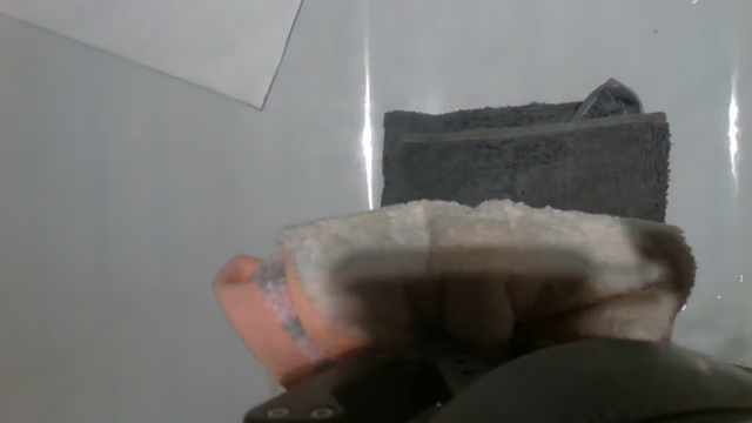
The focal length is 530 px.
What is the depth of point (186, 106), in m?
0.38
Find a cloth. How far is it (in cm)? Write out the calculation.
Location: (508, 276)
Endpoints: (223, 305), (693, 258)
Apparent span = √((693 − 223)² + (305 − 258)²) = 472 px
Actual span ≈ 13.7 cm
Depth = focal length × actual span ÷ apparent span = 530 × 13.7 ÷ 472 = 15.4 cm
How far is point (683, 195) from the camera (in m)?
0.38
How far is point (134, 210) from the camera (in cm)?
38.2
